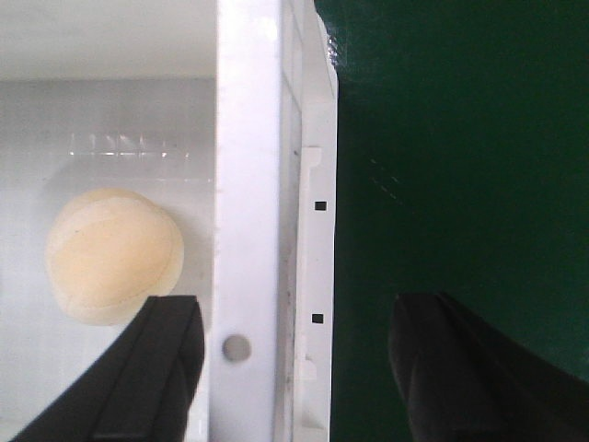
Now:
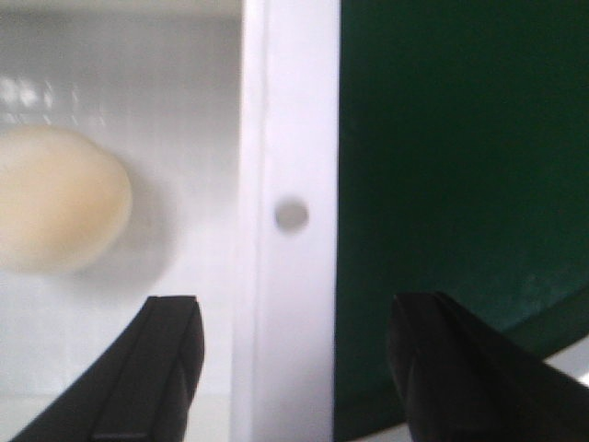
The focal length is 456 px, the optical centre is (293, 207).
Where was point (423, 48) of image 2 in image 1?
[470, 104]
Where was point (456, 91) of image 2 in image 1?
[505, 147]
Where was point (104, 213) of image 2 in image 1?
[156, 270]
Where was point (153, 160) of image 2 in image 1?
[206, 216]
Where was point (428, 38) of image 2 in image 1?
[475, 94]
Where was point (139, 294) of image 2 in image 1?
hidden
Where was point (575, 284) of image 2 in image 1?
out of view
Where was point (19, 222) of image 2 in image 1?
[84, 279]
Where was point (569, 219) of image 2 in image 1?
out of view
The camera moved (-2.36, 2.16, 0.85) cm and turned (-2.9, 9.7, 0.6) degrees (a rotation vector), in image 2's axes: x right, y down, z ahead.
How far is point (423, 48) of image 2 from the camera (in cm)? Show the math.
In image 1: (470, 104)
Lens distortion: small
Corrected for the turn = (470, 104) rotated by (2.9, -9.7, -0.6) degrees = (386, 84)
Shift in x = 386 - 423 = -37 px
Pixels from centre = 386 - 293 = 93 px
Depth = (focal length * move right - pixels from centre * move ahead) / shift = (456 * (-2.36) - 93 * 0.85) / (-37) = (-1076.16 - 79.05) / (-37) = -1155.21 / (-37) = 31.2 cm
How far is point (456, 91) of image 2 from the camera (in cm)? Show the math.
In image 1: (505, 147)
Lens distortion: small
Corrected for the turn = (505, 147) rotated by (2.9, -9.7, -0.6) degrees = (418, 126)
Shift in x = 418 - 456 = -38 px
Pixels from centre = 418 - 293 = 125 px
Depth = (focal length * move right - pixels from centre * move ahead) / shift = (456 * (-2.36) - 125 * 0.85) / (-38) = (-1076.16 - 106.25) / (-38) = -1182.41 / (-38) = 31.1 cm
